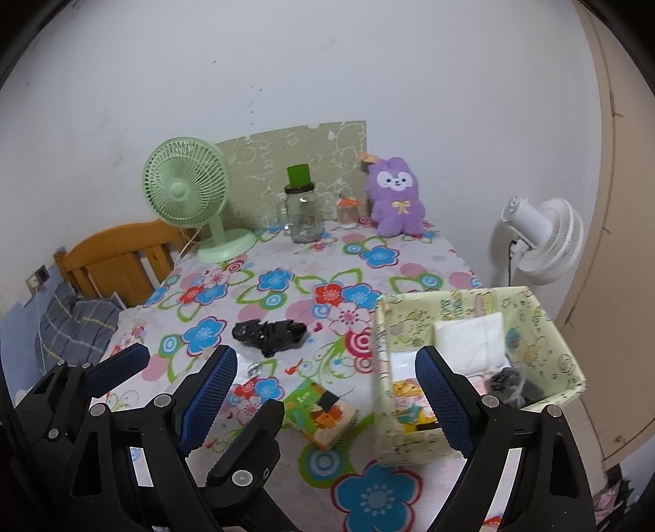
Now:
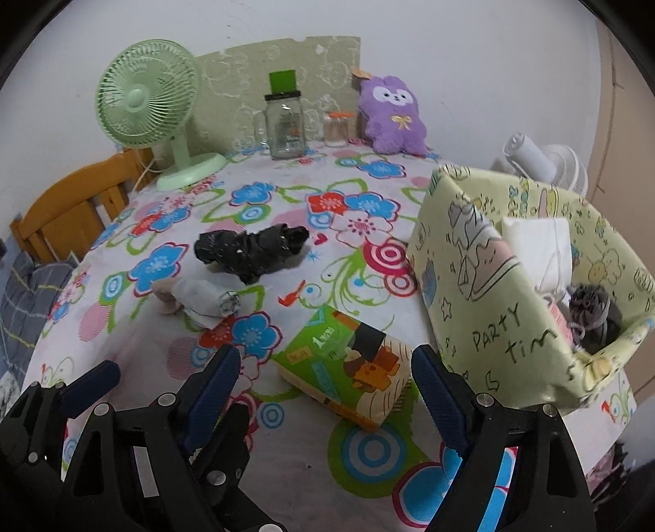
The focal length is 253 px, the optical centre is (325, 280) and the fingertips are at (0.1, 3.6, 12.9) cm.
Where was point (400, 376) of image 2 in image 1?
[342, 422]
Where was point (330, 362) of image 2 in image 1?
[304, 411]
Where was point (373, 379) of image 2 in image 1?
[325, 422]
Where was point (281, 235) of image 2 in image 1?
[287, 329]
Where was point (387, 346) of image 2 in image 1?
[337, 405]
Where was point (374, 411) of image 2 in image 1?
[323, 439]
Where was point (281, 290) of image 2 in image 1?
[287, 363]
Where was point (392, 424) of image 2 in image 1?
[338, 448]
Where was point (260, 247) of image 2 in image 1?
[275, 336]
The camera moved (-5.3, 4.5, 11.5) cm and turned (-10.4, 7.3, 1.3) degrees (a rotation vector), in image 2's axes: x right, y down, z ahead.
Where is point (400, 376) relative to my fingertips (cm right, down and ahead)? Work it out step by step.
Match in image 1: (342, 422)
Lens distortion: noticeable, but triangulation still works here
Corrected for the turn = (342, 422) rotated by (10.4, -7.3, -1.3) degrees = (312, 366)
Parallax in x = 312 − 400 = -88 px
Pixels from centre = 312 − 325 = -13 px
Depth = (focal length × move right − pixels from centre × move ahead) / parallax = (253 × (-5.3) − (-13) × 11.5) / (-88) = (-1340.9 − (-149.5)) / (-88) = -1191.4 / (-88) = 13.5 cm
Right of the camera ≈ 4.4 cm
Down from the camera ≈ 5.6 cm
Offset = (right, down, depth) − fingertips = (4.4, 5.6, 13.5) − (0.1, 3.6, 12.9) = (4.3, 2.0, 0.6) cm
Between the fingers? no
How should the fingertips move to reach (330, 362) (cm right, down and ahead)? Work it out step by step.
Match in image 1: (304, 411)
Lens distortion: noticeable, but triangulation still works here
Corrected for the turn = (304, 411) rotated by (10.4, -7.3, -1.3) degrees = (276, 360)
Parallax in x = 276 − 330 = -54 px
Pixels from centre = 276 − 325 = -49 px
Depth = (focal length × move right − pixels from centre × move ahead) / parallax = (253 × (-5.3) − (-49) × 11.5) / (-54) = (-1340.9 − (-563.5)) / (-54) = -777.4 / (-54) = 14.4 cm
Right of the camera ≈ 0.3 cm
Down from the camera ≈ 4.9 cm
Offset = (right, down, depth) − fingertips = (0.3, 4.9, 14.4) − (0.1, 3.6, 12.9) = (0.2, 1.3, 1.5) cm
Between the fingers? maybe
